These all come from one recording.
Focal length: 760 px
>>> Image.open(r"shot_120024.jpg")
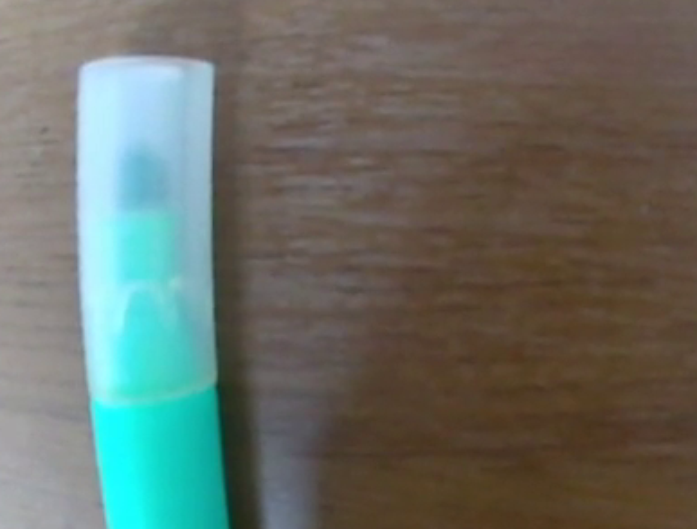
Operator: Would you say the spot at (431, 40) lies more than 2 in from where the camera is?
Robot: yes
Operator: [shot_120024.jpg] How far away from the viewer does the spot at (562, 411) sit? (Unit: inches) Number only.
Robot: 3.1
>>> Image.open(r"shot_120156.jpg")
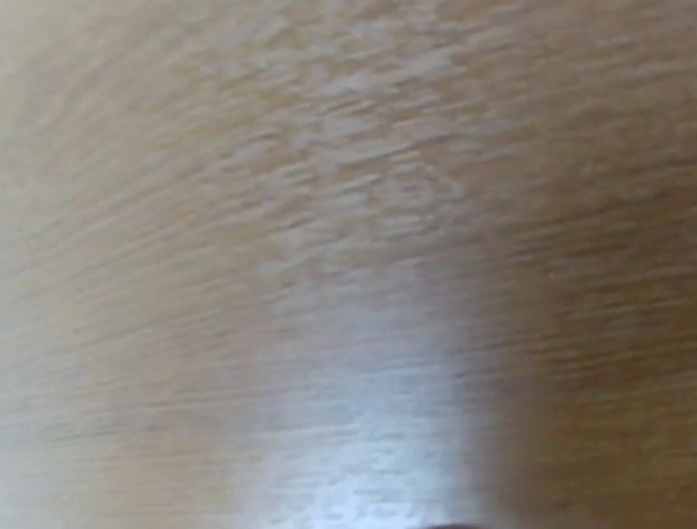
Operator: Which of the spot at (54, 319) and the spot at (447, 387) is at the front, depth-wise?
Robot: spot at (447, 387)
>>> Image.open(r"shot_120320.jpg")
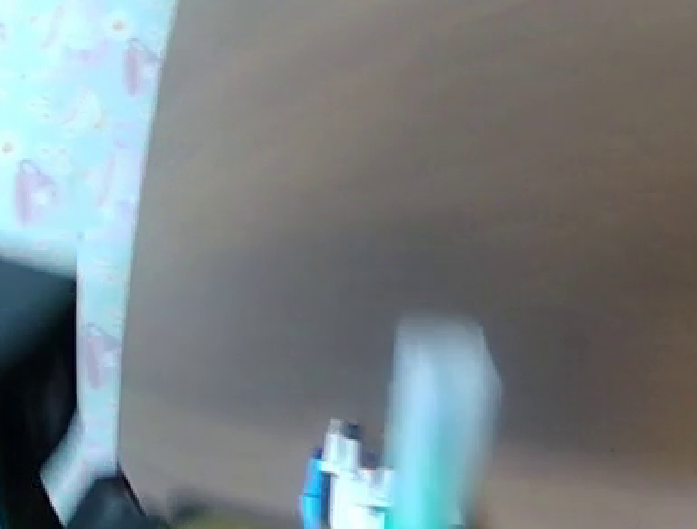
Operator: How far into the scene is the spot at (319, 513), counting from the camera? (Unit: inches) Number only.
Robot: 14.7
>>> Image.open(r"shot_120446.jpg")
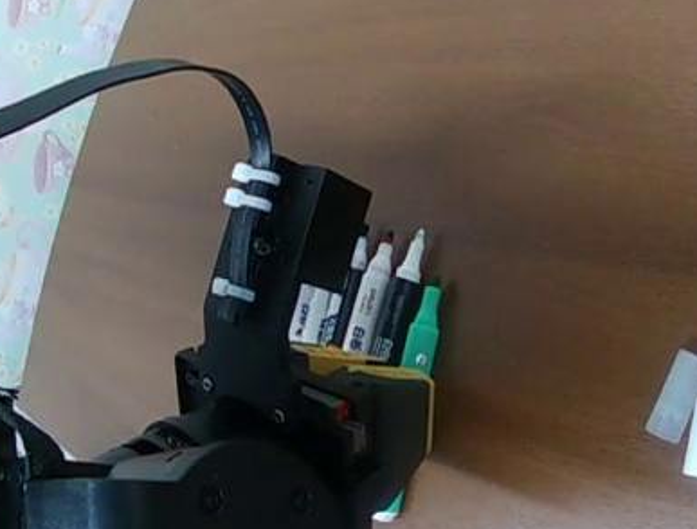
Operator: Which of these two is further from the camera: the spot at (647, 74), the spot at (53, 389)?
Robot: spot at (53, 389)
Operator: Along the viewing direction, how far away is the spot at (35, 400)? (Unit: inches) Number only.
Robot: 27.6
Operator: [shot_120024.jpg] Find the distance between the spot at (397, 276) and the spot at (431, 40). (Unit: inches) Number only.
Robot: 1.0
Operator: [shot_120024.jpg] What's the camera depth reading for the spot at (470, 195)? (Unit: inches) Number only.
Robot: 3.1
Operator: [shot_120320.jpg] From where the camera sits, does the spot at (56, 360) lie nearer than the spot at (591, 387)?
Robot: yes
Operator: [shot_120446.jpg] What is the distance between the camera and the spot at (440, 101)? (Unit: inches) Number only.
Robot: 16.2
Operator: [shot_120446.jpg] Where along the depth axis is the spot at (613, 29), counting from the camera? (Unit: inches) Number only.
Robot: 13.6
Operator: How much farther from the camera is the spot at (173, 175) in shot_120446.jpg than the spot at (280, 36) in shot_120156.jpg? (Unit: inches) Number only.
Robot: 19.0
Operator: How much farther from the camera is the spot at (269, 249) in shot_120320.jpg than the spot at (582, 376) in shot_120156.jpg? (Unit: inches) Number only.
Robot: 15.2
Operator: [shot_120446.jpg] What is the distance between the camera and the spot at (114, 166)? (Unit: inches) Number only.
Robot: 26.7
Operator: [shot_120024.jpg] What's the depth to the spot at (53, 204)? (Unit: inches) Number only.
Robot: 3.7
